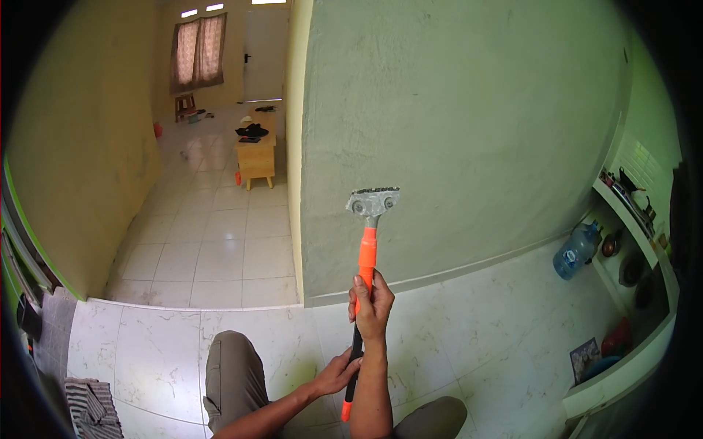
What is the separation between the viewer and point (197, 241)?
120.8cm

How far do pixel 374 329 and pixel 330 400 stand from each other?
0.51 m

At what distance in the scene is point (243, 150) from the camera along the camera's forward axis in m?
1.35

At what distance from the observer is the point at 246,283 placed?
3.578ft

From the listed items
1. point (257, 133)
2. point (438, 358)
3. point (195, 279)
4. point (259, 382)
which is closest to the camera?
point (259, 382)

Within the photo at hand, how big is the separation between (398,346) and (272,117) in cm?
201.1

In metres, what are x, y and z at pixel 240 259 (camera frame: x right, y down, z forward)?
(-0.592, 0.226, 1.179)

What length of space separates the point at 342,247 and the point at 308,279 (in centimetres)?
18.6

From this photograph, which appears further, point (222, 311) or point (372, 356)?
point (222, 311)

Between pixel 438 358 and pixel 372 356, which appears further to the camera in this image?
pixel 438 358

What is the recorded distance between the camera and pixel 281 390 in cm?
57.9

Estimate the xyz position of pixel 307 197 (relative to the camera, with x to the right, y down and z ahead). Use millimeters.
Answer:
(-81, -50, 503)

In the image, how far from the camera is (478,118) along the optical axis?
1.485 ft

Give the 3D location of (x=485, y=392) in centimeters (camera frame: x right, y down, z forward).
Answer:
(61.8, 75.1, 60.9)

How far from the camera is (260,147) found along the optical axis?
4.610ft

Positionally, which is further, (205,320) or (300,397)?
(205,320)

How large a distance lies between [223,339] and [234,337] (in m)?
0.03

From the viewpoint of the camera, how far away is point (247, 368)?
0.37 meters

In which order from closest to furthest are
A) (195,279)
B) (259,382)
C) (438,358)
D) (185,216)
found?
1. (259,382)
2. (438,358)
3. (195,279)
4. (185,216)

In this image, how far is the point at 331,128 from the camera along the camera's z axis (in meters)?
0.41

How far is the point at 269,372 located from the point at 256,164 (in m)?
1.26

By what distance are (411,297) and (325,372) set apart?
709 millimetres

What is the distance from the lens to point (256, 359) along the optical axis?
1.345 feet
